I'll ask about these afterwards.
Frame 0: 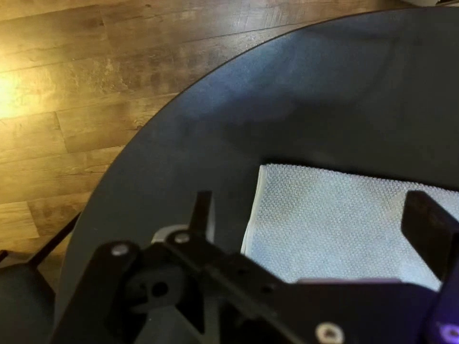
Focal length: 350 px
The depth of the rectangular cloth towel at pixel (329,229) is 45.7 cm.
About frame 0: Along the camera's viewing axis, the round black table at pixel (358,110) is 42.6 cm out.
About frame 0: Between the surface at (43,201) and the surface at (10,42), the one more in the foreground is the surface at (10,42).
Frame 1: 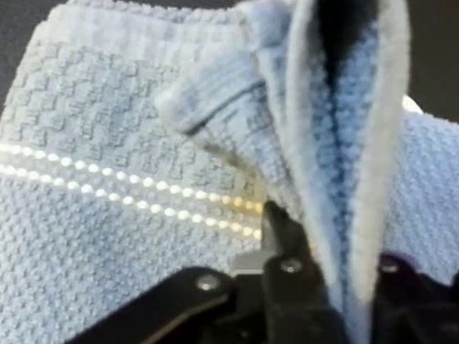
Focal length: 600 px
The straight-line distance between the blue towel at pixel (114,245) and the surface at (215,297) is 10.7 cm.
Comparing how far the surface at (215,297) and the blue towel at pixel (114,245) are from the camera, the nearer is the surface at (215,297).
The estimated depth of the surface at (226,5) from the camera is 29.3 cm.
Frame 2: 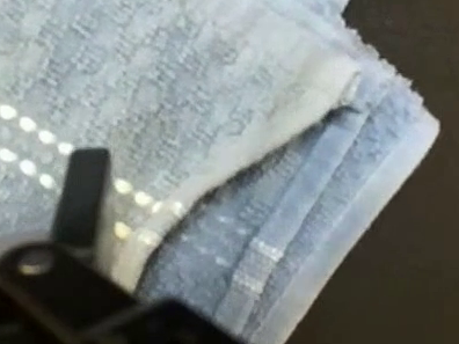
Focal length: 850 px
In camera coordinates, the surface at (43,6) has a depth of 20.8 cm.
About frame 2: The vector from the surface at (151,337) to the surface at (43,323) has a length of 1.8 cm.
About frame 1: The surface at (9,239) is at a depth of 21.2 cm.
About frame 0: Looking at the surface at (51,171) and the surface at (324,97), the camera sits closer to the surface at (324,97).
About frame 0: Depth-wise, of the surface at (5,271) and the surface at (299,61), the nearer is the surface at (299,61).
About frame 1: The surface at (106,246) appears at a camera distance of 21.5 cm.
